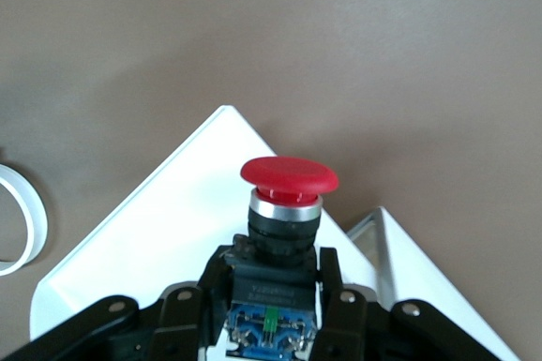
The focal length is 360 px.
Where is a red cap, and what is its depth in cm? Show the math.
Pixel: (286, 180)
Edges: (248, 181), (338, 181)
Size in the image = 338 - 248 = 90 px
True size ~ 3.8 cm
Depth = focal length * true size / size in the image = 360 * 3.8 / 90 = 15.2 cm
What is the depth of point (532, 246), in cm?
40.8
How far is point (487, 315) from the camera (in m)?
0.43
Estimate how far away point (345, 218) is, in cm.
43.6
